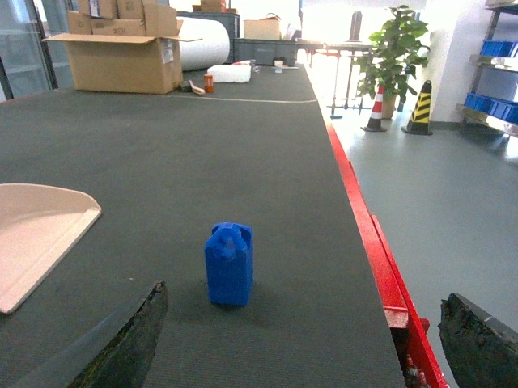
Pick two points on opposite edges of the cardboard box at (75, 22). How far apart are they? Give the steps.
Physical size ≈ 9.1 cm
Edge pixels: (68, 22), (90, 22)
Size in pixels = 90 - 68 = 22 px
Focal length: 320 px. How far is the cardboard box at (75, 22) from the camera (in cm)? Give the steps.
Depth = focal length · physical size / size in pixels = 320 · 9.1 / 22 = 132.4 cm
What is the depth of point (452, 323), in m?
0.086
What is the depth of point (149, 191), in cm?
63.6
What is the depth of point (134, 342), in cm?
9.2
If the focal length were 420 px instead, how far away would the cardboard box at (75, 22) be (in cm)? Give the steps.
Depth = focal length · physical size / size in pixels = 420 · 9.1 / 22 = 173.7 cm
